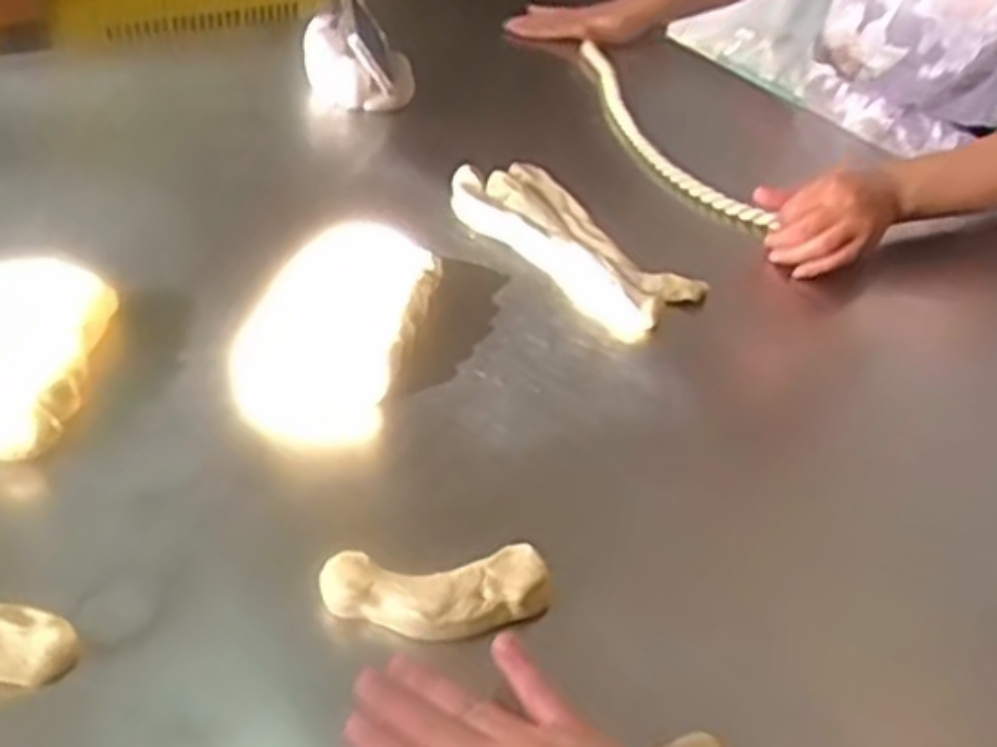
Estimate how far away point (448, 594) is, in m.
0.61
